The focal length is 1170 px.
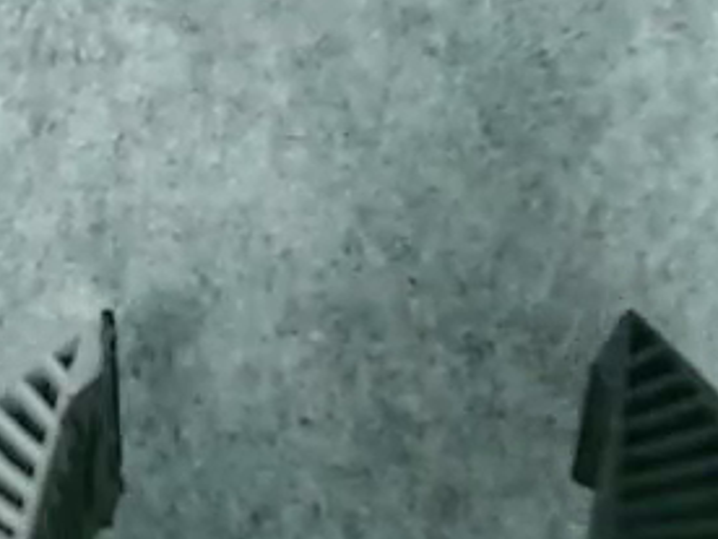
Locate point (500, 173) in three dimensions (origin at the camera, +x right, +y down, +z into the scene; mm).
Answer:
(17, -12, 147)

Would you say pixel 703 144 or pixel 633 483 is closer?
pixel 633 483

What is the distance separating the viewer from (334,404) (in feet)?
0.47

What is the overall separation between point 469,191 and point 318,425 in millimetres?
34

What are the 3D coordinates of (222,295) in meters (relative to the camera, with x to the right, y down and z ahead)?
(-0.016, 0.003, 0.137)

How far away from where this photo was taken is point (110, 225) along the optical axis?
132 mm

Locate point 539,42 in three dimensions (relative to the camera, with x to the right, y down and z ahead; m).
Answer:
(0.022, -0.028, 0.146)

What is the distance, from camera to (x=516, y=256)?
14.9cm

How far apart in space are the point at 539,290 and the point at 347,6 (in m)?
0.04

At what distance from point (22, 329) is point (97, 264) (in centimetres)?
1.1

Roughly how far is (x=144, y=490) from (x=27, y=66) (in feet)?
0.17

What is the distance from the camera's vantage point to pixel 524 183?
0.15 m

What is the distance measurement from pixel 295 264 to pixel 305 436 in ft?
0.07

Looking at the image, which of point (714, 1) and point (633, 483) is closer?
point (633, 483)

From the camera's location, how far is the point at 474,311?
0.487 ft

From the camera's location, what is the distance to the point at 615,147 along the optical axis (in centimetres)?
15.2

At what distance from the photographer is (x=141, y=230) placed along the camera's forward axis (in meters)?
0.13

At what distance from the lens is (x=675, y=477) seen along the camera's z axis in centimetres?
10.0

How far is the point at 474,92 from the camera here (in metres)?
0.14

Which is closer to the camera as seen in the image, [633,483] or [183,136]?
[633,483]
